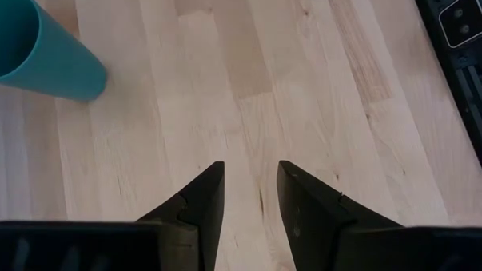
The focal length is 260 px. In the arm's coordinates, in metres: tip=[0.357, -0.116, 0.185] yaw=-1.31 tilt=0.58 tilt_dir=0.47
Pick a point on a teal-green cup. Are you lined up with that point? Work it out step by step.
Teal-green cup: pixel (6, 29)
Where the gripper would land: (260, 182)
Offset right in the picture ≈ -0.247 m
Offset up in the picture ≈ 0.149 m
Picture right, in the arm's axes = (cos(yaw), sin(yaw)) = (cos(-1.31), sin(-1.31)) = (0.258, -0.966)
Picture up, in the arm's axes = (-sin(yaw), cos(yaw)) = (0.966, 0.258)
Move = offset right × picture right + offset up × picture up = -0.247 × (0.258, -0.966) + 0.149 × (0.966, 0.258) = (0.080, 0.277) m
Goal = tip + move = (0.357, -0.116) + (0.080, 0.277) = (0.437, 0.161) m
Distance to move = √(0.080² + 0.277²) = 0.288 m
Lined up (within 0.02 m)? 0.288 ≥ 0.02, so no
